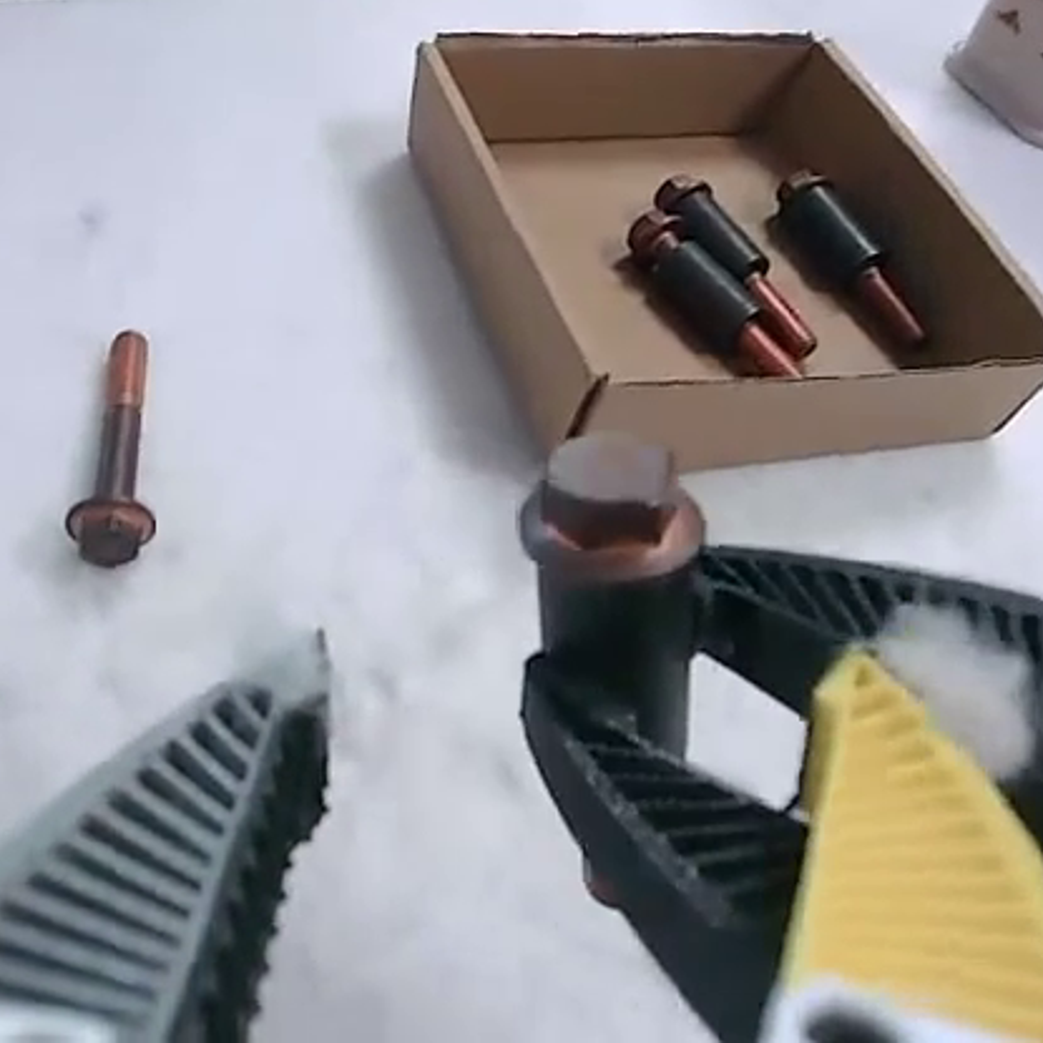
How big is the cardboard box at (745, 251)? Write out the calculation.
Real size ≈ 16.6 cm
Opposite edges: (451, 251), (1006, 251)
Apparent size = 1006 - 451 = 555 px
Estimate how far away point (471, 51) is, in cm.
37.2
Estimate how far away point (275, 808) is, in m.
0.104
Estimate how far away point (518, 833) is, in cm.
25.0
